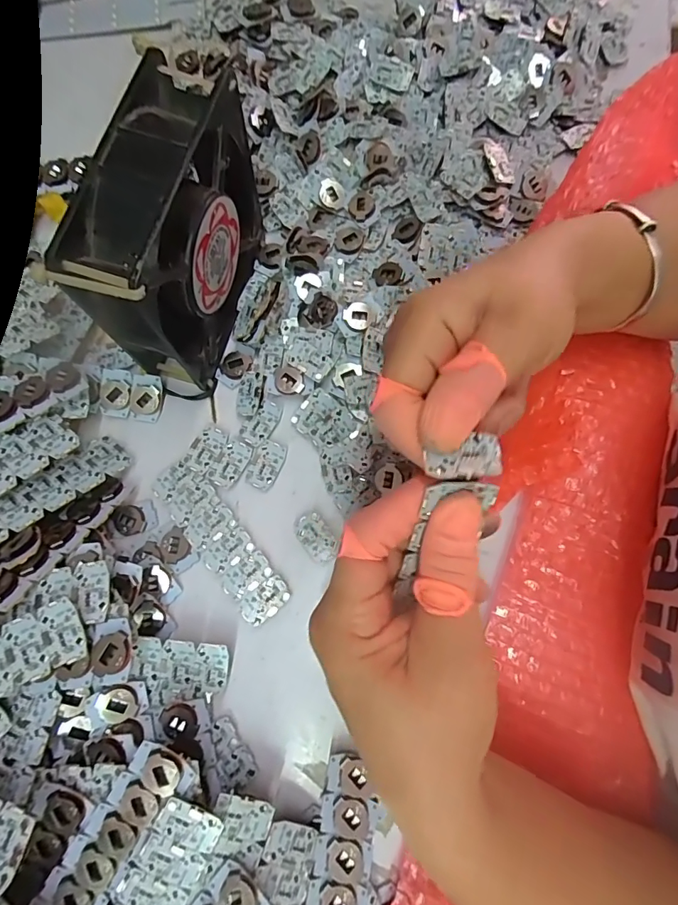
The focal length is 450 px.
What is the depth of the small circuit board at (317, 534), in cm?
27.0
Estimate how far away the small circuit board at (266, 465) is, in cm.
27.8
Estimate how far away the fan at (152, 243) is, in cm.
23.8
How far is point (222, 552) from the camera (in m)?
0.267
